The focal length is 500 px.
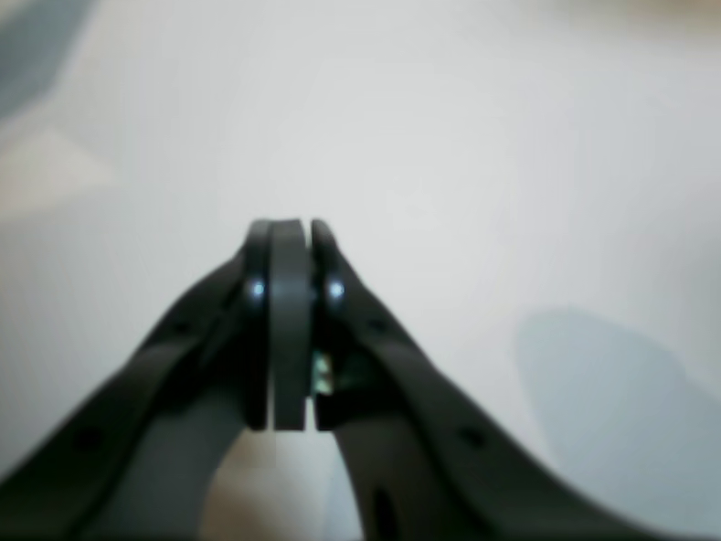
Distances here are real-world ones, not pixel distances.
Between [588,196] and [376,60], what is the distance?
113mm

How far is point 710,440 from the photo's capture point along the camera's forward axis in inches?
6.91

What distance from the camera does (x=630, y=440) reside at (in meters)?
0.186

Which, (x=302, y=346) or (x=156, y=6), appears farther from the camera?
(x=156, y=6)

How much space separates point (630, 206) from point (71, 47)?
16.04 inches

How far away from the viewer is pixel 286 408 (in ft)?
0.334

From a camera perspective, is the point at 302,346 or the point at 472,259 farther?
the point at 472,259

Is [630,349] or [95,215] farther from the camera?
[95,215]

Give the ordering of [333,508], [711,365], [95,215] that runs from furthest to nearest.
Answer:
1. [95,215]
2. [333,508]
3. [711,365]

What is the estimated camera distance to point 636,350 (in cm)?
18.6

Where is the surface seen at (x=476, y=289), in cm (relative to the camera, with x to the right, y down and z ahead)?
(4.6, 0.8, 21.3)

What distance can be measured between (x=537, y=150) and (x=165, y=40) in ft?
0.824

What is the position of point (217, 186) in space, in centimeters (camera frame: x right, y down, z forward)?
(-8.6, -5.0, 29.0)

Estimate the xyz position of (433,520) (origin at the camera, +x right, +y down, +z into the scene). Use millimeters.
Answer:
(9, 31, 62)

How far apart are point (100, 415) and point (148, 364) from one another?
1.3 centimetres

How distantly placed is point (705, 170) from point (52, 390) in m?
0.418

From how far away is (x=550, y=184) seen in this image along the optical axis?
0.200 meters

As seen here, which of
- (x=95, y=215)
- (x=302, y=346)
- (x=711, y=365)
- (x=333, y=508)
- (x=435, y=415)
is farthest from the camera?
(x=95, y=215)

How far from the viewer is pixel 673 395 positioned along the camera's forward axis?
0.593 ft

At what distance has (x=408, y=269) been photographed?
22.8 centimetres

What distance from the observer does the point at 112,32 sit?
34.7 cm

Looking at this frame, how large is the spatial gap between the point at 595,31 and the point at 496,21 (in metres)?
0.037

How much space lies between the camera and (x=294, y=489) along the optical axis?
10.07 inches
